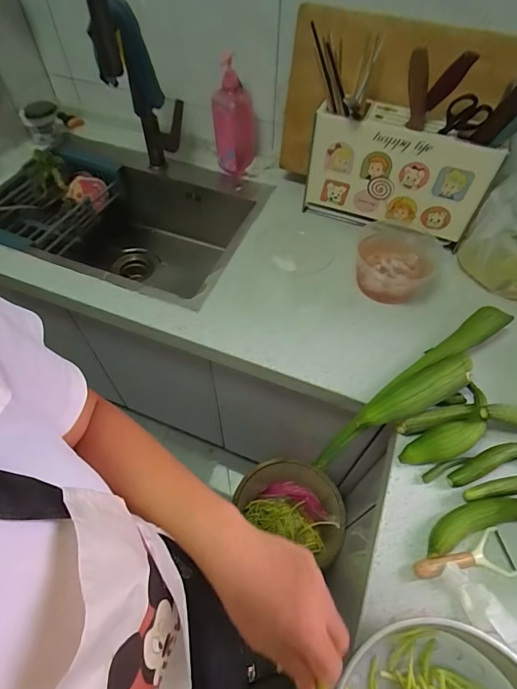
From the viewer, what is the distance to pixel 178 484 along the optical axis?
1.060ft

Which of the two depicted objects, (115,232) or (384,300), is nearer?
(384,300)

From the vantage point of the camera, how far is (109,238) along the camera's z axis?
1.216 metres

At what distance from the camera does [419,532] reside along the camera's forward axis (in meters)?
0.554

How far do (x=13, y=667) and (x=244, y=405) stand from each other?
0.822 metres

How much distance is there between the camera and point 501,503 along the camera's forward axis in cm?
54.8

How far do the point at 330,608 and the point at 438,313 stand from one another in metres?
0.630

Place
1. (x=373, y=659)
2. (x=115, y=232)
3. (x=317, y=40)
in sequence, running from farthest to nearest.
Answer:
(x=115, y=232)
(x=317, y=40)
(x=373, y=659)

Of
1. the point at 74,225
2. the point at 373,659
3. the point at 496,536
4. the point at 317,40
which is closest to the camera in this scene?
the point at 373,659

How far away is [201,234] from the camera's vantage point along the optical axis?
1.121 m

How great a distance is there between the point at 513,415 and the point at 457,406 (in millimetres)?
77

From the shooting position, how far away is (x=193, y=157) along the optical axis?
1.133 meters

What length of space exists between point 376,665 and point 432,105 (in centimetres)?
86.7

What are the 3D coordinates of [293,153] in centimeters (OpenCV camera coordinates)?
(8.2, -45.1, 92.0)

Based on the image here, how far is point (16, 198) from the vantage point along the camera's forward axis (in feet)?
3.223

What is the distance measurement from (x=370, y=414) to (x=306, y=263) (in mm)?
388

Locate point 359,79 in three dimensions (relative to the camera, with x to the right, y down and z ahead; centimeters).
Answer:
(19.1, -50.4, 73.9)

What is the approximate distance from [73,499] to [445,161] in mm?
795

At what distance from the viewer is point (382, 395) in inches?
24.61

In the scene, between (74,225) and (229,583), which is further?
(74,225)

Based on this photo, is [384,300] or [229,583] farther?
[384,300]

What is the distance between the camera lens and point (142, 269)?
1.118 meters

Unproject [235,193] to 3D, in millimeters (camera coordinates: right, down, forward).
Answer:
(-57, -380, 980)
